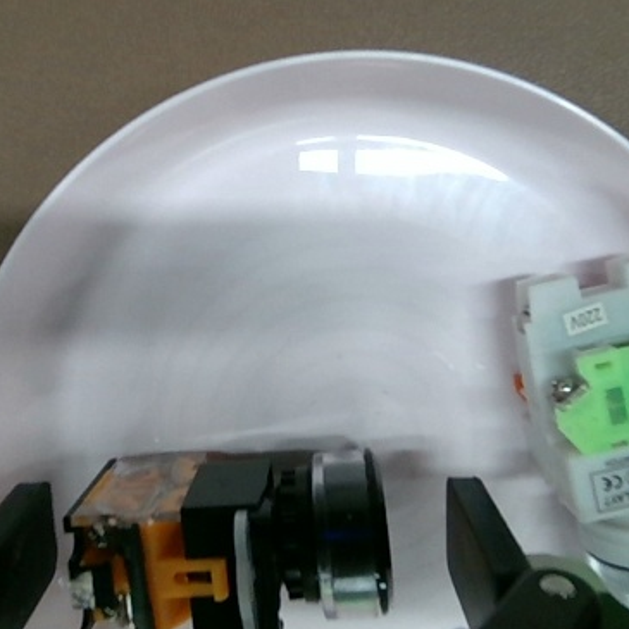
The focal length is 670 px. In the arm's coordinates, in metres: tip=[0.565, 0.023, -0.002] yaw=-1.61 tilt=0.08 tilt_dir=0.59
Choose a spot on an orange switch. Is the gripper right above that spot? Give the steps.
Orange switch: at (221, 548)
Where the gripper would land: (249, 491)
Gap right in the image ~ -0.002 m
Gap up in the image ~ 0.001 m
Image right, in the arm's axes = (cos(yaw), sin(yaw)) = (cos(-1.61), sin(-1.61)) = (-0.039, -0.999)
Image up, in the arm's axes = (-sin(yaw), cos(yaw)) = (0.999, -0.039)
Move = gap right * image right + gap up * image up = -0.002 * (-0.039, -0.999) + 0.001 * (0.999, -0.039) = (0.001, 0.002) m
New position = tip + move = (0.565, 0.023) + (0.001, 0.002) = (0.566, 0.025) m
Distance to move = sqrt(0.001**2 + 0.002**2) = 0.002 m
Lined up (within 0.02 m)? 0.002 < 0.02, so yes
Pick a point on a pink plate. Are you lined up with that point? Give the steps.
Pink plate: at (307, 247)
Where the gripper would land: (249, 491)
Gap right in the image ~ 0.016 m
Gap up in the image ~ 0.060 m
Image right, in the arm's axes = (cos(yaw), sin(yaw)) = (cos(-1.61), sin(-1.61)) = (-0.039, -0.999)
Image up, in the arm's axes = (-sin(yaw), cos(yaw)) = (0.999, -0.039)
Move = gap right * image right + gap up * image up = 0.016 * (-0.039, -0.999) + 0.060 * (0.999, -0.039) = (0.059, -0.018) m
New position = tip + move = (0.565, 0.023) + (0.059, -0.018) = (0.624, 0.005) m
Distance to move = sqrt(0.059**2 + (-0.018)**2) = 0.062 m
Lined up (within 0.02 m)? 0.062 >= 0.02, so no
